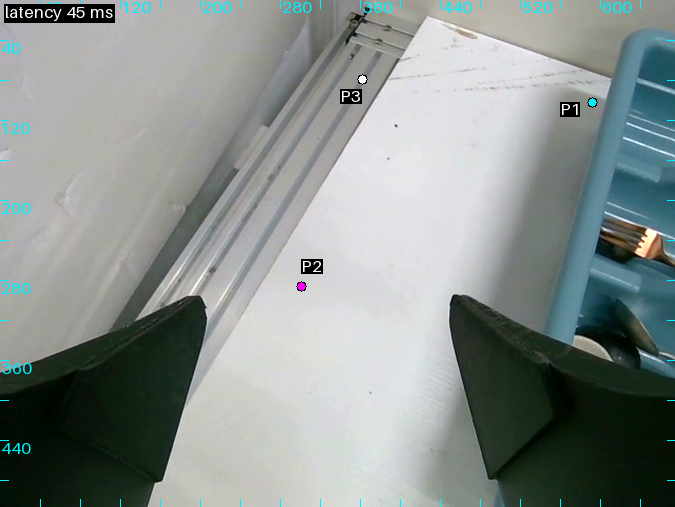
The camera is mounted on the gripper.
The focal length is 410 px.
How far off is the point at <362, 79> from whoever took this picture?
Approx. 20.2 inches

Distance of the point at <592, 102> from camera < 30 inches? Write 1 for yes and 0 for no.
1

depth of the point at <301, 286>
Approx. 15.3 inches

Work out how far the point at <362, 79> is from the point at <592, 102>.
Approx. 10.9 inches

